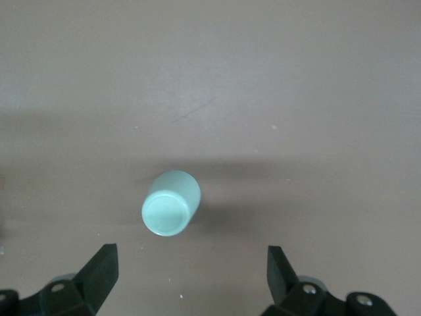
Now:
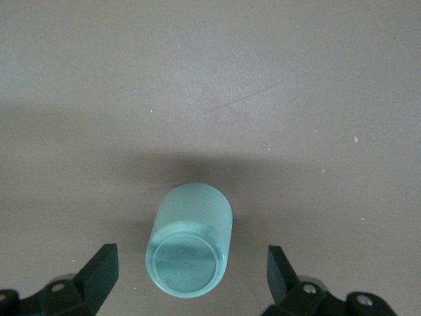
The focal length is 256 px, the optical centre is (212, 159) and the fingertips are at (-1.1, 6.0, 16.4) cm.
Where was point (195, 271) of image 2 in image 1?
[172, 218]
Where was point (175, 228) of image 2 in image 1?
[158, 195]
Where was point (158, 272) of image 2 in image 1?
[150, 222]
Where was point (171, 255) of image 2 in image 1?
[156, 211]
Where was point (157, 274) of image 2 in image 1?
[149, 223]
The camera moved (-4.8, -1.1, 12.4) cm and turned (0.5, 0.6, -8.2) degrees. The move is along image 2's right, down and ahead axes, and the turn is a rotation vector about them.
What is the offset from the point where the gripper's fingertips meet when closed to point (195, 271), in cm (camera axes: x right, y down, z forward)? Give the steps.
Match in image 1: (172, 218)
Lens distortion: small
With the camera's turn undone = (172, 218) rotated by (-0.5, -0.6, 8.2) degrees = (161, 214)
Disparity in y = 214 - 271 = -57 px
Pixels from centre = 214 - 159 = 55 px
Depth = (focal length * move down - pixels from centre * move ahead) / disparity = (256 * (-1.1) - 55 * 12.4) / (-57) = (-281.6 - 682) / (-57) = -963.6 / (-57) = 16.9 cm
Right of the camera = (x - centre x) * depth / focal length = (195 - 212) * 16.9 / 256 = -1.1 cm
Down from the camera = (y - centre y) * depth / focal length = (271 - 159) * 16.9 / 256 = 7.4 cm
From the fingertips = (right, down, depth) - fingertips = (-1.1, 7.4, 16.9) - (-1.1, 6.0, 16.4) = (0.0, 1.4, 0.5) cm
Between the fingers? maybe
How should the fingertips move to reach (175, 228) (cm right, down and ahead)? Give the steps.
Match in image 1: (158, 195)
Lens distortion: small
With the camera's turn undone = (158, 195) rotated by (-0.5, -0.6, 8.2) degrees = (150, 189)
Disparity in y = 189 - 228 = -39 px
Pixels from centre = 189 - 159 = 30 px
Depth = (focal length * move down - pixels from centre * move ahead) / disparity = (256 * (-1.1) - 30 * 12.4) / (-39) = (-281.6 - 372) / (-39) = -653.6 / (-39) = 16.8 cm
Right of the camera = (x - centre x) * depth / focal length = (175 - 212) * 16.8 / 256 = -2.4 cm
Down from the camera = (y - centre y) * depth / focal length = (228 - 159) * 16.8 / 256 = 4.5 cm
From the fingertips = (right, down, depth) - fingertips = (-2.4, 4.5, 16.8) - (-1.1, 6.0, 16.4) = (-1.3, -1.5, 0.4) cm
Between the fingers? maybe
